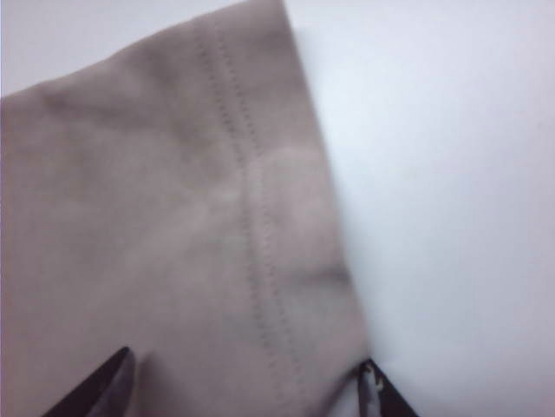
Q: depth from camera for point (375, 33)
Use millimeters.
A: Roughly 118 millimeters.
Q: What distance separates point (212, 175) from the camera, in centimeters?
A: Roughly 12.1 centimeters.
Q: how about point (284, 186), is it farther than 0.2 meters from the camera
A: No.
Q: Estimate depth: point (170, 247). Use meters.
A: Roughly 0.119 meters.
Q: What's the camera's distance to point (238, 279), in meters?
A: Roughly 0.112 meters.
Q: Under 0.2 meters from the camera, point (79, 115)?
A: Yes.
